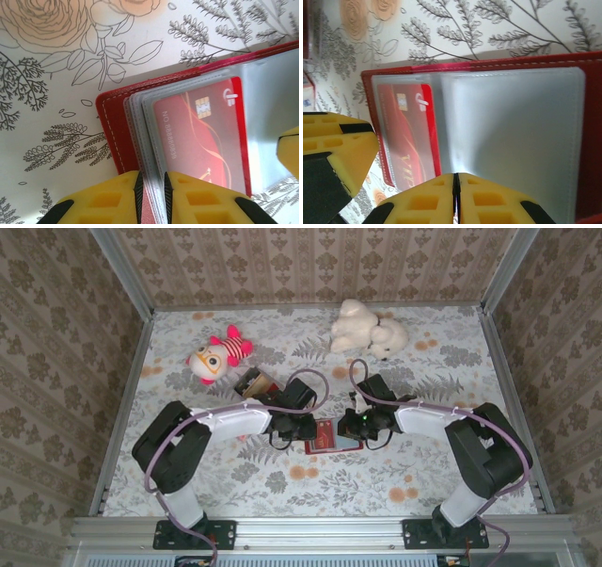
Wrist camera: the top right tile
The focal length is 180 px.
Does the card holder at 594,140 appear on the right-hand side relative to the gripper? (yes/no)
yes
